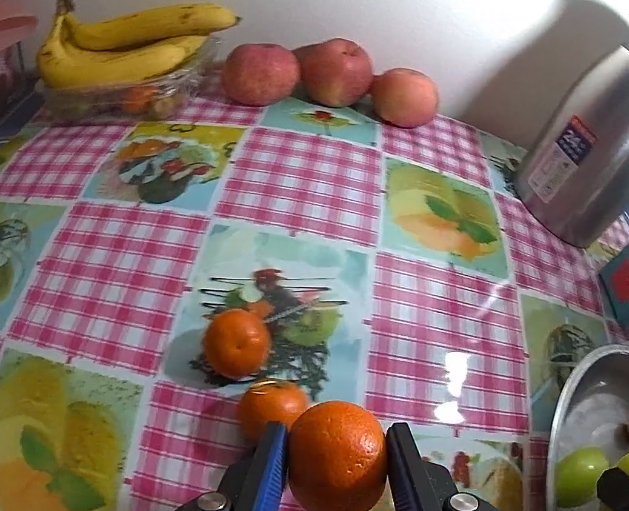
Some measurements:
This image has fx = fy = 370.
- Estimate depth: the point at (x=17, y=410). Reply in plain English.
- The camera is 16.0cm from the point at (x=17, y=410).
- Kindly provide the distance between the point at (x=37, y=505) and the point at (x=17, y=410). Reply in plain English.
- The distance is about 6.0cm.
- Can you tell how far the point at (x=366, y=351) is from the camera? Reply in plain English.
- I'd say 22.0cm.
